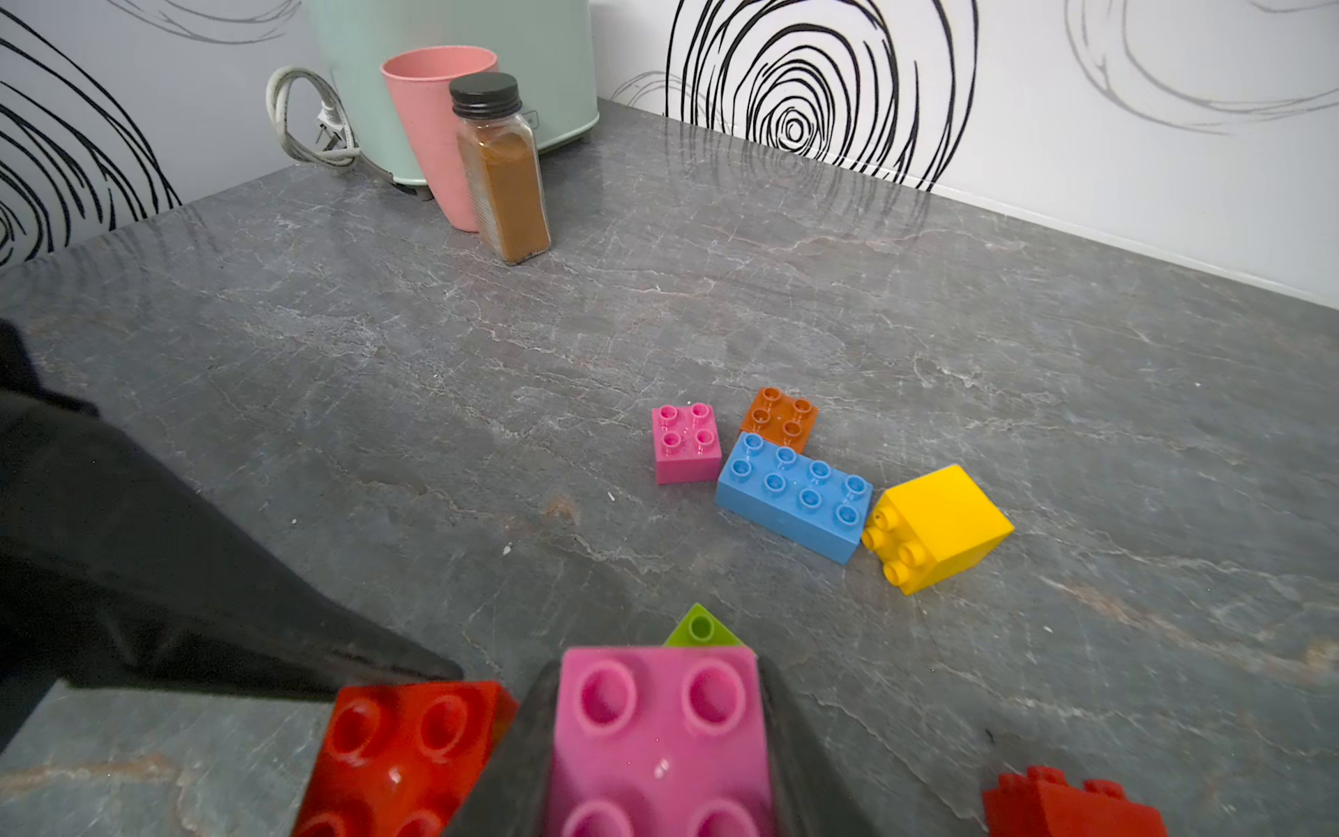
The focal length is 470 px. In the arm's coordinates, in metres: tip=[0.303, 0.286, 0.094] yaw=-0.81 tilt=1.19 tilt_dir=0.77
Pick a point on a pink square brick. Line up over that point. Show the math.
Pink square brick: pixel (657, 730)
Spot straight below the gripper: (659, 683)
Error right in the image ≈ 0.000 m
Error up in the image ≈ -0.011 m
Image right, in the arm's axes = (cos(yaw), sin(yaw)) = (cos(-0.81), sin(-0.81)) = (0.689, -0.724)
Image up, in the arm's axes = (-sin(yaw), cos(yaw)) = (0.724, 0.689)
Move = error right × image right + error up × image up = 0.000 × (0.689, -0.724) + (-0.011) × (0.724, 0.689) = (-0.008, -0.008) m
Goal = tip + move = (0.303, 0.286) + (-0.008, -0.008) = (0.295, 0.278) m
Distance to move = √((-0.008)² + (-0.008)²) = 0.011 m
Lined up to begin with (within 0.02 m)? 0.011 < 0.02, so yes
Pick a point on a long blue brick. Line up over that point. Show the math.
Long blue brick: pixel (778, 486)
Spot straight below the gripper: (659, 683)
Error right in the image ≈ 0.053 m
Error up in the image ≈ 0.093 m
Image right, in the arm's axes = (cos(yaw), sin(yaw)) = (cos(-0.81), sin(-0.81)) = (0.689, -0.724)
Image up, in the arm's axes = (-sin(yaw), cos(yaw)) = (0.724, 0.689)
Move = error right × image right + error up × image up = 0.053 × (0.689, -0.724) + 0.093 × (0.724, 0.689) = (0.104, 0.026) m
Goal = tip + move = (0.303, 0.286) + (0.104, 0.026) = (0.407, 0.312) m
Distance to move = √(0.104² + 0.026²) = 0.107 m
Lined up to begin with (within 0.02 m)? 0.107 ≥ 0.02, so no
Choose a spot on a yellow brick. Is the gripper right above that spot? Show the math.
Yellow brick: pixel (936, 524)
Spot straight below the gripper: (659, 683)
Error right in the image ≈ 0.109 m
Error up in the image ≈ 0.070 m
Image right, in the arm's axes = (cos(yaw), sin(yaw)) = (cos(-0.81), sin(-0.81)) = (0.689, -0.724)
Image up, in the arm's axes = (-sin(yaw), cos(yaw)) = (0.724, 0.689)
Move = error right × image right + error up × image up = 0.109 × (0.689, -0.724) + 0.070 × (0.724, 0.689) = (0.126, -0.031) m
Goal = tip + move = (0.303, 0.286) + (0.126, -0.031) = (0.429, 0.255) m
Distance to move = √(0.126² + (-0.031)²) = 0.130 m
Lined up (within 0.02 m)? 0.130 ≥ 0.02, so no
